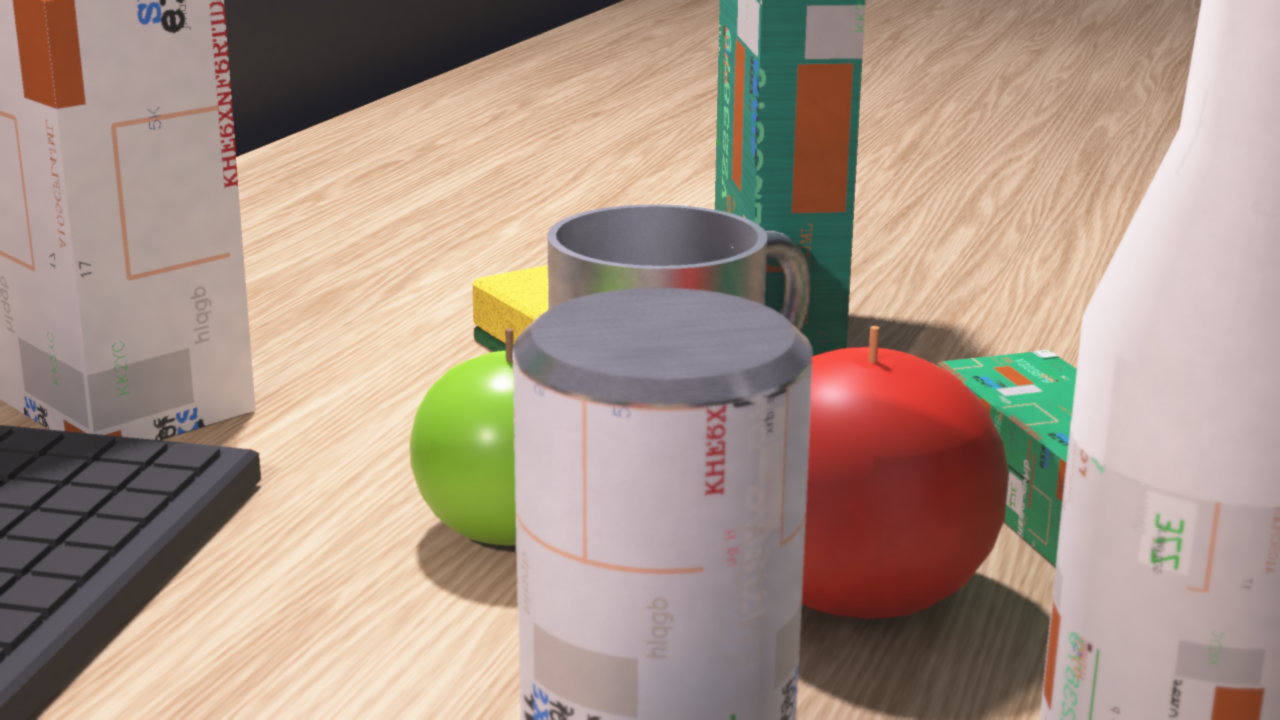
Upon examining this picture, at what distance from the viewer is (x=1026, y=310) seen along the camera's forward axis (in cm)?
76.4

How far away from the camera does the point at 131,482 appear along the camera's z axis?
0.55 m

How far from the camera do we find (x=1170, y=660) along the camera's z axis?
332mm

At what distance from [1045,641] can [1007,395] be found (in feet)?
0.34

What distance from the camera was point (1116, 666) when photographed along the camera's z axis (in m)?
0.34

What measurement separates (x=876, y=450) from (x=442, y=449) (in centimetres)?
13.5

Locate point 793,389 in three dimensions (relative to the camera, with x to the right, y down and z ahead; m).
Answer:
(0.032, 0.006, 0.367)

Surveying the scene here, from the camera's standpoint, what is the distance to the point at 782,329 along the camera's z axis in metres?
0.38

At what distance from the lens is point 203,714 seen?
458mm

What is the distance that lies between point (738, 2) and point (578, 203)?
10.49 inches

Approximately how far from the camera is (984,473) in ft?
1.57

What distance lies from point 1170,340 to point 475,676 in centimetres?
23.3

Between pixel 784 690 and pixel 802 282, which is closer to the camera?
pixel 784 690

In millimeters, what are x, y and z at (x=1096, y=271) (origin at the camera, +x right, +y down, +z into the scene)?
(215, -42, 817)

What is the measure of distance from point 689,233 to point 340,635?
21.2 centimetres

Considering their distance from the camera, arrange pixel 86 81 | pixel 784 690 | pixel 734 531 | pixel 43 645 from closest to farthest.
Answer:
pixel 734 531, pixel 784 690, pixel 43 645, pixel 86 81

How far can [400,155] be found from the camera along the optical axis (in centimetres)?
101.0

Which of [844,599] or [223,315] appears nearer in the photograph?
[844,599]

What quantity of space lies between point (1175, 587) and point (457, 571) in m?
0.26

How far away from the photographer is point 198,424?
63.3 centimetres

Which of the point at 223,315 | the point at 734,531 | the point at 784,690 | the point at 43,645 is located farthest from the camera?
the point at 223,315

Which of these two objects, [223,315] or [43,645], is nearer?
[43,645]

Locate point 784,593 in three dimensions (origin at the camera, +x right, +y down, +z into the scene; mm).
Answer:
(32, 52, 384)
